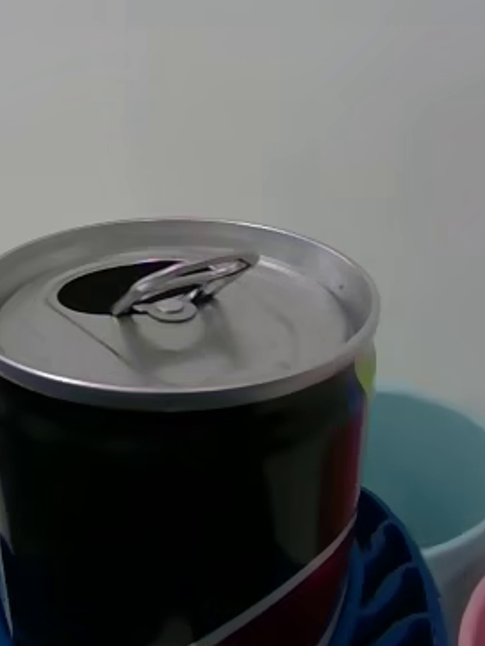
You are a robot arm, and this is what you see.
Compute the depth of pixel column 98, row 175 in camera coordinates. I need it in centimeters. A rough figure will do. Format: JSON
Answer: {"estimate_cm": 62}
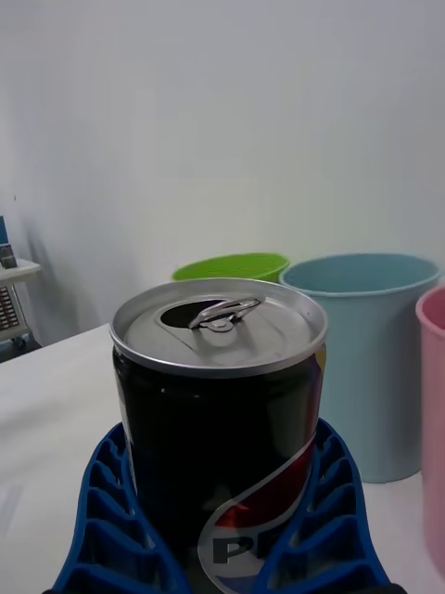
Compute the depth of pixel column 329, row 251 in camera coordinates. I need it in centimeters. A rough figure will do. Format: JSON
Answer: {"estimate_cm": 56}
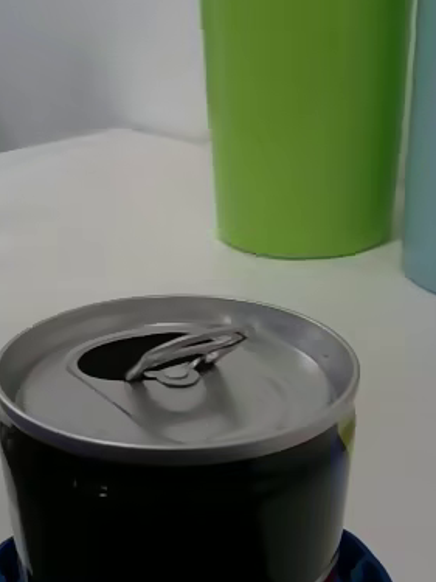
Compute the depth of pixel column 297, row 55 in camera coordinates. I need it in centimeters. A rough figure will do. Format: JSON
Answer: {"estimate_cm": 42}
